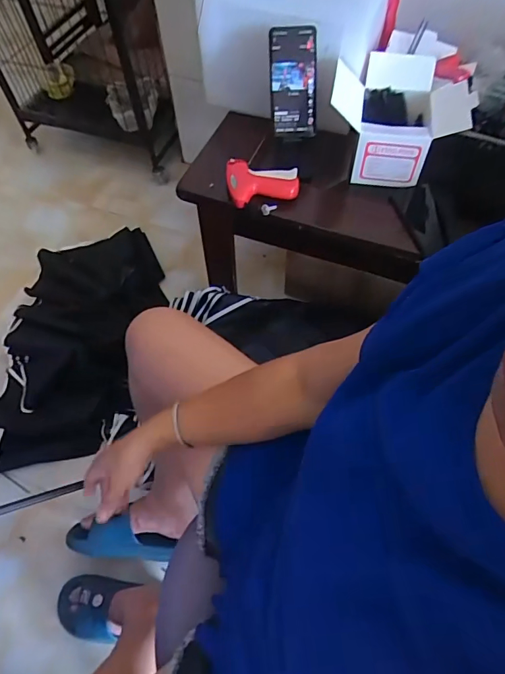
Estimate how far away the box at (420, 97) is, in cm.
70.6
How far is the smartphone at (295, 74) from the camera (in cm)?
67.6
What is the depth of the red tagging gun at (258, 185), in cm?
72.9
